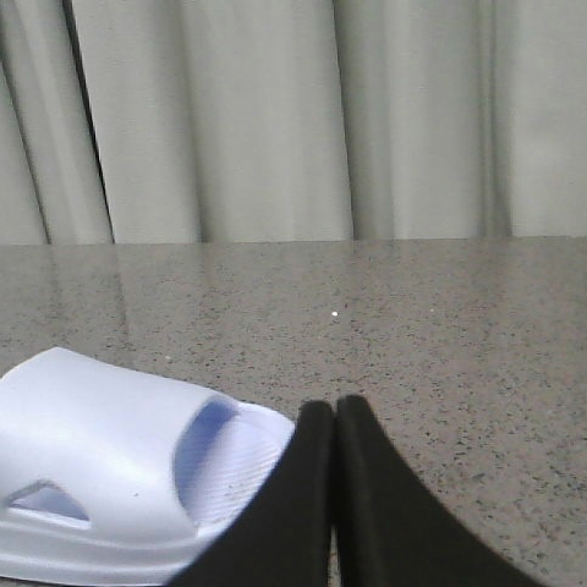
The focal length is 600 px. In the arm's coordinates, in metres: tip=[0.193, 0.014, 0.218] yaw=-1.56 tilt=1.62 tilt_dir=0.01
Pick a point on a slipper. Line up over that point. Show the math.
Slipper: pixel (93, 471)
Spot straight below the gripper: below the image
Gap right in the image ~ -0.090 m
Gap up in the image ~ 0.083 m
Image right, in the arm's axes = (cos(yaw), sin(yaw)) = (cos(-1.56), sin(-1.56)) = (0.011, -1.000)
Image up, in the arm's axes = (-sin(yaw), cos(yaw)) = (1.000, 0.011)
Move = gap right * image right + gap up * image up = -0.090 * (0.011, -1.000) + 0.083 * (1.000, 0.011) = (0.082, 0.091) m
New position = tip + move = (0.193, 0.014) + (0.082, 0.091) = (0.275, 0.105) m
Length of the move = sqrt(0.082**2 + 0.091**2) = 0.122 m
Lined up before the move (within 0.02 m)? 0.122 >= 0.02, so no
